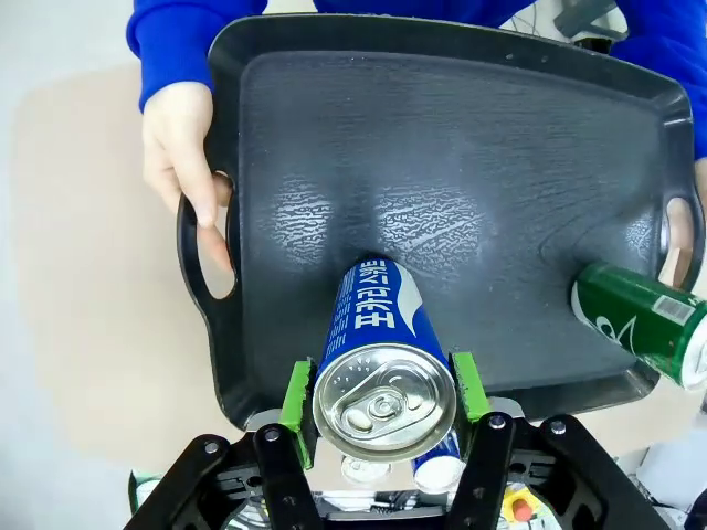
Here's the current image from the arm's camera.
Looking at this photo, what's the depth of the surface at (586,452), in m?

0.084

what is distance of the surface at (30,224) to the camera
Measure in m.

0.443

What is the Euclidean distance between the surface at (335,248) and the surface at (344,125), in m?

0.091

Give me the direct distance from the surface at (169,133) to the surface at (97,17). Measure in m.

1.578

I need the actual distance from the surface at (30,224) to the surface at (586,452), not the on-screen one. Measure in m.

0.649

